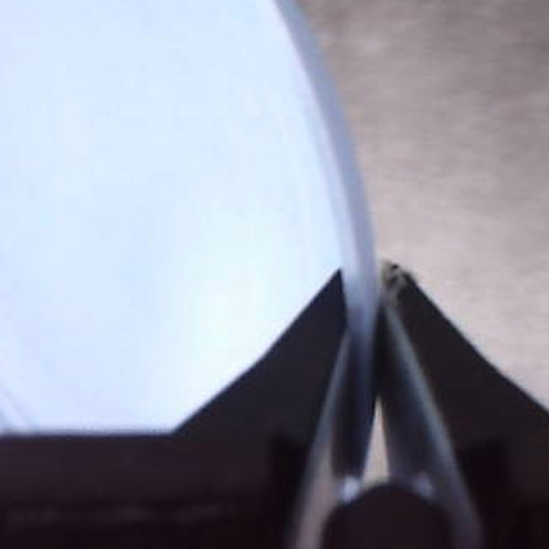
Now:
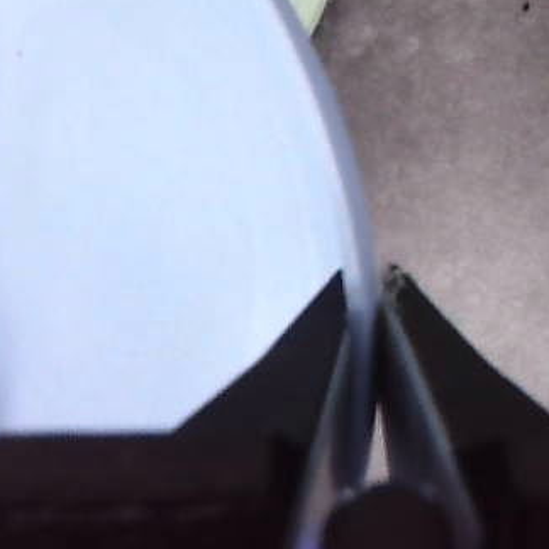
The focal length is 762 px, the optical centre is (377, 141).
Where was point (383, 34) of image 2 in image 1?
hidden
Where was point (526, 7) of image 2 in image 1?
out of view
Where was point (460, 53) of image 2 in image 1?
[369, 45]
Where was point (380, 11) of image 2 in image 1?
hidden
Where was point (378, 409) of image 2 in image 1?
on the gripper
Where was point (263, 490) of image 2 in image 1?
on the gripper
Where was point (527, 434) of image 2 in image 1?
on the gripper
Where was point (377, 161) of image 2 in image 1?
hidden
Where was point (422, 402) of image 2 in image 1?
on the gripper
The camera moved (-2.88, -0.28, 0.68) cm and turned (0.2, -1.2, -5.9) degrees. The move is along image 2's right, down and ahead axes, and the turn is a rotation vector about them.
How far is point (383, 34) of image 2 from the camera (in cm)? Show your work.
Same point in image 1: hidden, so can't triangulate
Estimated depth ≈ 36.1 cm
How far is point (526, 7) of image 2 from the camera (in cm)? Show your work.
Same point in image 1: out of view, so can't triangulate
Estimated depth ≈ 33.3 cm
